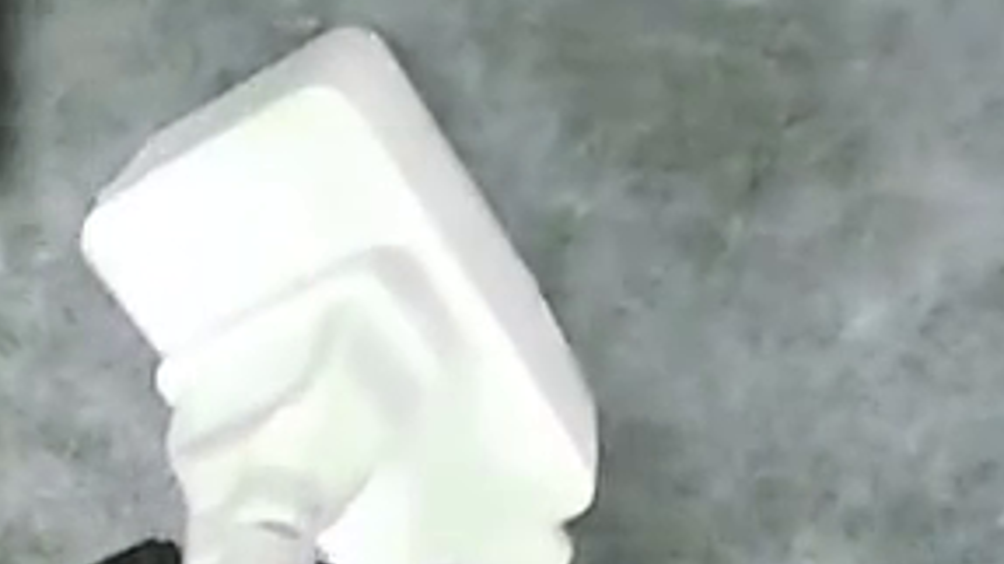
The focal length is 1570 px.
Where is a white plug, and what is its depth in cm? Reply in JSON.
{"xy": [372, 387], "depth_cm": 13.1}
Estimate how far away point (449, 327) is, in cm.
14.1
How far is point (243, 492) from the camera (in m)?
0.119
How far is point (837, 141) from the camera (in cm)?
14.5
